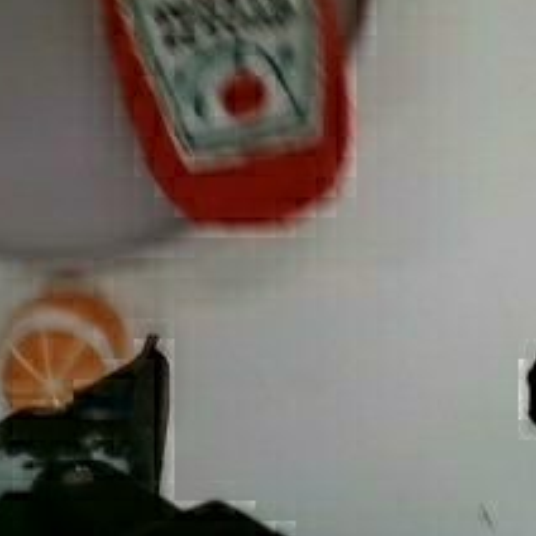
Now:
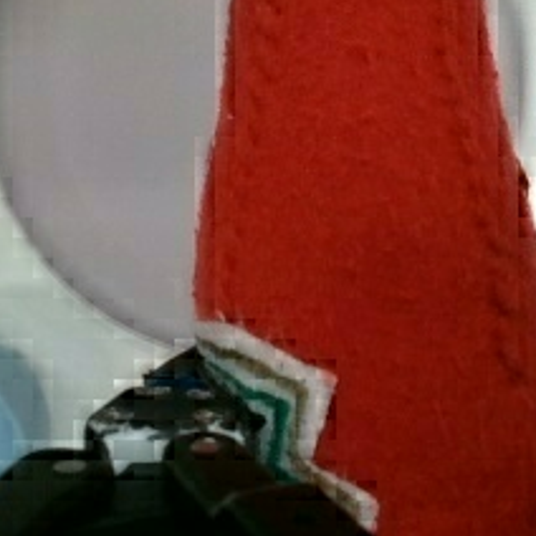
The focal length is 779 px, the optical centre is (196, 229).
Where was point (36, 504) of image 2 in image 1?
on the gripper
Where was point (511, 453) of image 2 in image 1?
moved
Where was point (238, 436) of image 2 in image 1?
on the gripper
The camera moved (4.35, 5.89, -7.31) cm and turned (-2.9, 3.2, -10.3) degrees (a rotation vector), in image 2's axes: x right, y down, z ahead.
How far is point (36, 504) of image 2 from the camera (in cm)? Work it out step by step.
Same point in image 1: it moves with the camera, so can't triangulate
Depth ≈ 9.3 cm
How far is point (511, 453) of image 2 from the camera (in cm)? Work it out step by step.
Same point in image 1: it moved, so can't triangulate
Depth ≈ 13.2 cm
